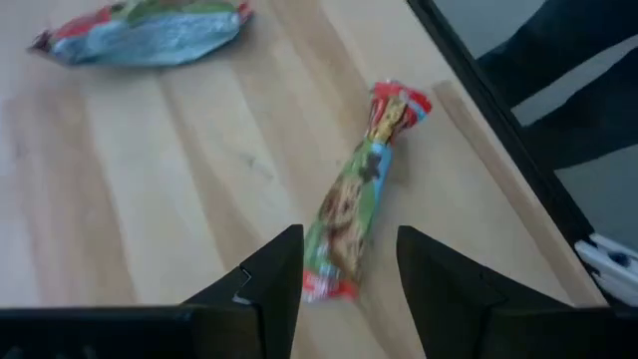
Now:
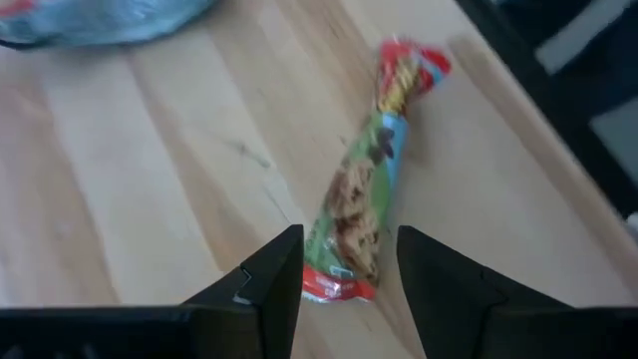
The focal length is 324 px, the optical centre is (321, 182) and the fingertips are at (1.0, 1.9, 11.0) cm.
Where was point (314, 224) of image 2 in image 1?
[309, 230]
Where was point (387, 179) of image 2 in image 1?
[373, 196]
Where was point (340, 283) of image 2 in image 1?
[327, 284]
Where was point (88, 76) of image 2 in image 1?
[123, 91]
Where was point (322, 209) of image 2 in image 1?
[317, 218]
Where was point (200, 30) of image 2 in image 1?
[222, 58]
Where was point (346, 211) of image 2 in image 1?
[337, 221]
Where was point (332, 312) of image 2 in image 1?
[319, 310]
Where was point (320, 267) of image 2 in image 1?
[311, 269]
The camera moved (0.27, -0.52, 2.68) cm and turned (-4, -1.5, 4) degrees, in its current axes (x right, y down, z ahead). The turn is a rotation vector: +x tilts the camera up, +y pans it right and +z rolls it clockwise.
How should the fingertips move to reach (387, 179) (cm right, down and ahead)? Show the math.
Match in image 1: (373, 196)
Lens distortion: small, but there's too little parallax to triangulate reliably
Estimated depth: about 14.1 cm
Right of the camera = (x - centre x) * depth / focal length = (387 - 321) * 14.1 / 324 = 2.9 cm
Down from the camera = (y - centre y) * depth / focal length = (179 - 182) * 14.1 / 324 = -0.1 cm
Offset = (right, down, depth) - fingertips = (2.9, -0.1, 14.1) - (1.0, 1.9, 11.0) = (1.9, -2.0, 3.1) cm
Would closing now pinch that exact spot? no
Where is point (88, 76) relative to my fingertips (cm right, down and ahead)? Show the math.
Match in image 1: (123, 91)
Lens distortion: small
Corrected for the turn = (123, 91) rotated by (4, 1.5, -4) degrees = (124, 82)
Disparity in x = 124 - 88 = 36 px
Pixels from centre = 124 - 321 = -197 px
Depth = (focal length * move right - pixels from centre * move ahead) / disparity = (324 * 0.27 - (-197) * 2.68) / 36 = (87.48 - (-527.96)) / 36 = 615.44 / 36 = 17.1 cm
Right of the camera: about -12.5 cm
Down from the camera: about -5.7 cm
Offset = (right, down, depth) - fingertips = (-12.5, -5.7, 17.1) - (1.0, 1.9, 11.0) = (-13.5, -7.6, 6.1) cm
Would closing now pinch that exact spot? no
